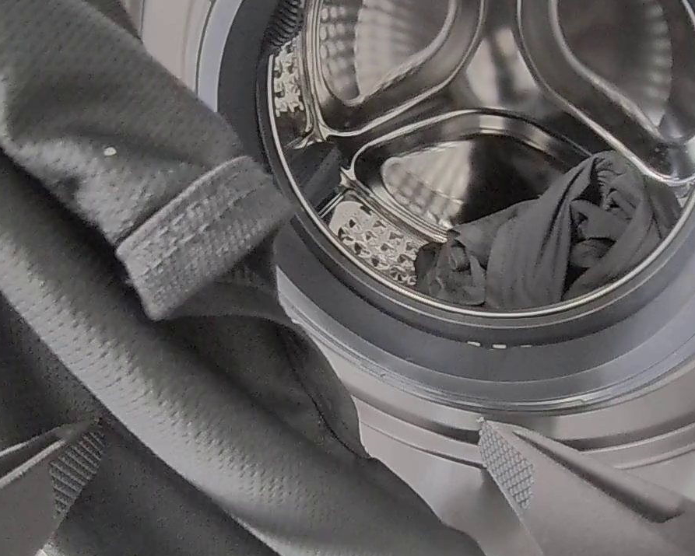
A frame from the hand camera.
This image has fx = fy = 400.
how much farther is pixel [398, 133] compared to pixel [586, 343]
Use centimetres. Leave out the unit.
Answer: 25.3
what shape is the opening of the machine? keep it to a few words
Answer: round, like a circle
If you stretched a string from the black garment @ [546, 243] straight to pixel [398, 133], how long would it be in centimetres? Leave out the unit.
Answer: 24.5
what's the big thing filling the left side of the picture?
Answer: it's a dark garment made of textured, mesh-like fabric.
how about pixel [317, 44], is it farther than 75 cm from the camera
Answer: nope
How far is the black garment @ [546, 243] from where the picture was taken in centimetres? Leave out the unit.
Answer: 36.6
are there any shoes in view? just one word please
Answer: no
